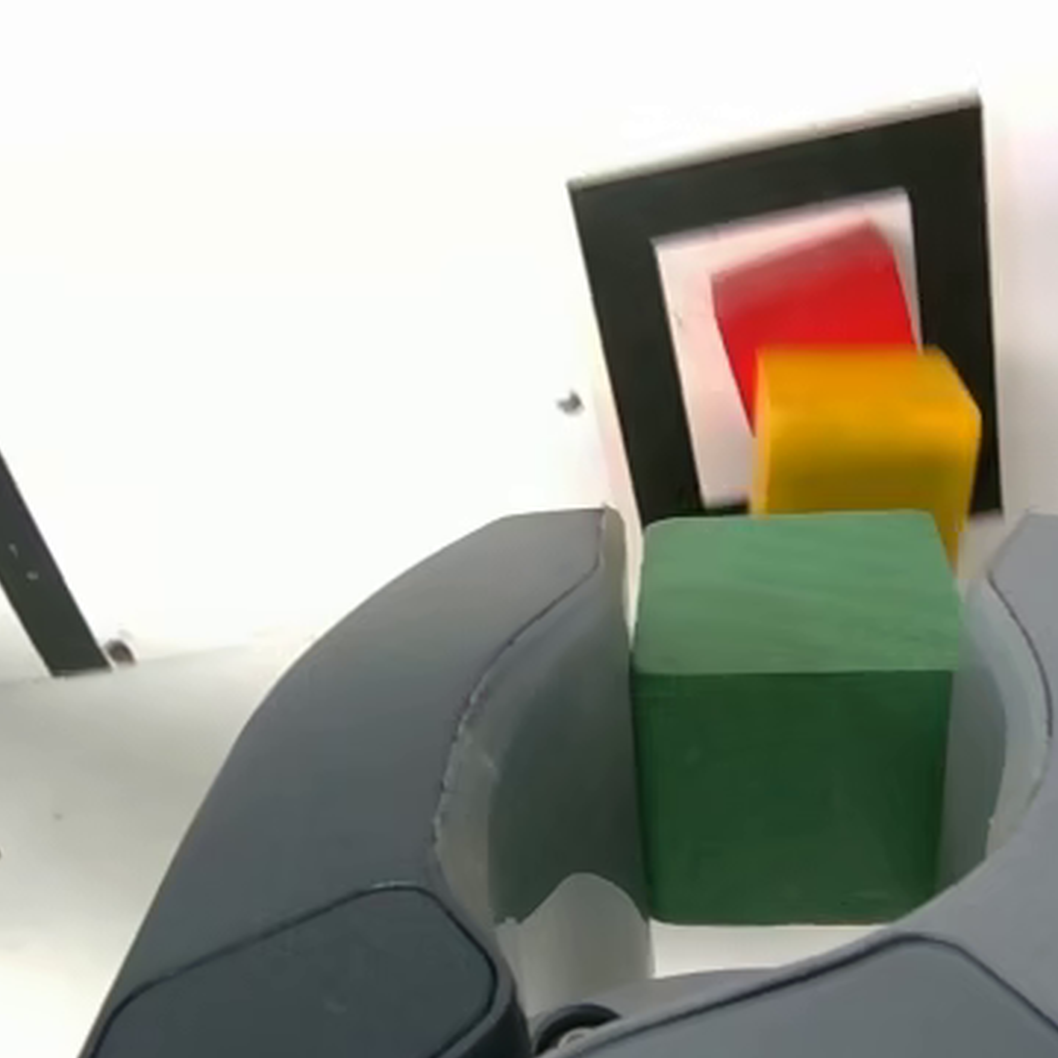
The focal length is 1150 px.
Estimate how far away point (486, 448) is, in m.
0.308
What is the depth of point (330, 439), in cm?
30.9
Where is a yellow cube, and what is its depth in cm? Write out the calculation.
Location: (874, 427)
Opposite edges: (759, 444), (974, 458)
Apparent size = sqrt((974 - 759)**2 + (458 - 444)**2) = 215 px
Physical size ~ 4.0 cm
Distance = focal length * physical size / apparent size = 1150 * 4.0 / 215 = 21.4 cm
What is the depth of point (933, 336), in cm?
28.8
